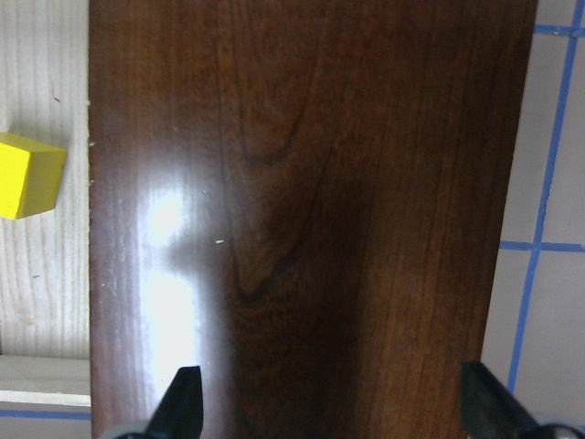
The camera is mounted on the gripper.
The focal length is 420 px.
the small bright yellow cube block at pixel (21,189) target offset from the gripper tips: Left: 205 mm; up: 64 mm; forward: 142 mm
